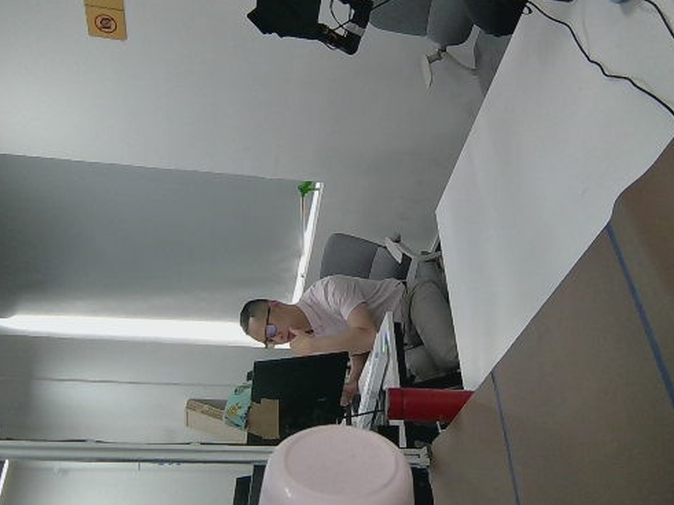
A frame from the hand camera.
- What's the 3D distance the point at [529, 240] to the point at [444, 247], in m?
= 0.51
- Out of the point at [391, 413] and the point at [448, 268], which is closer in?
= point at [391, 413]
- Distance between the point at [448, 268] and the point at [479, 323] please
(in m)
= 0.27
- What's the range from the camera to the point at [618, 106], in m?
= 0.93
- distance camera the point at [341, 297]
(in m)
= 2.57
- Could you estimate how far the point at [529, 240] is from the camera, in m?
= 1.19
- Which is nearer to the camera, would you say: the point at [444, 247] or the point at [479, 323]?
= point at [479, 323]
